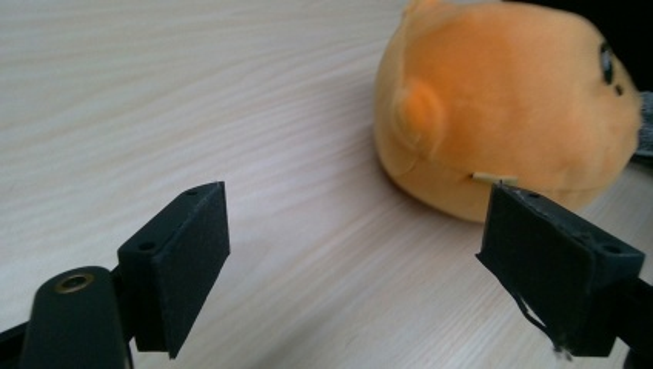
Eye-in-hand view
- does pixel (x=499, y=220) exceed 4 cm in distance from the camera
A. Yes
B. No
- A.
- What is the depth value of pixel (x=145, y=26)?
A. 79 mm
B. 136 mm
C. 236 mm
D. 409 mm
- C.
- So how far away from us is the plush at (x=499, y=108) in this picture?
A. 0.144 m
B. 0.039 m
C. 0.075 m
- A.
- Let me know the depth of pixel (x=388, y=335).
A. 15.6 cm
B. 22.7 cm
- A.
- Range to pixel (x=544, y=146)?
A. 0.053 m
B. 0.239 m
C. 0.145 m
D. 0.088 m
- C.
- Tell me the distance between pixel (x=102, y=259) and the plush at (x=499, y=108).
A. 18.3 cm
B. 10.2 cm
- A.
